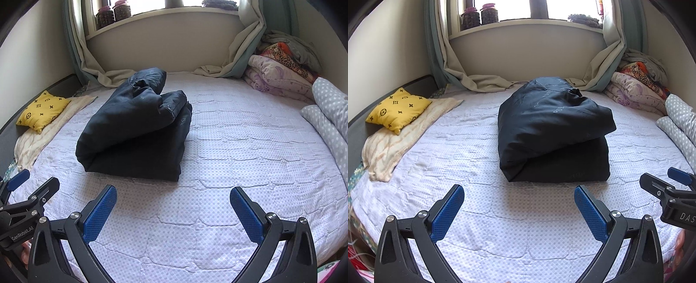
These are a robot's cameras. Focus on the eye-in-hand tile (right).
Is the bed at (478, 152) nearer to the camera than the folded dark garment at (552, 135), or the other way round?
The folded dark garment
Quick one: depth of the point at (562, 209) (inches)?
Around 9in
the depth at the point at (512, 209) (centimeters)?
Around 23cm
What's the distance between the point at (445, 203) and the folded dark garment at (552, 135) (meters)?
Around 0.19m
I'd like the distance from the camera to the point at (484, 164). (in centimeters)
Around 33cm
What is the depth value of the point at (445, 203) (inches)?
Around 3in
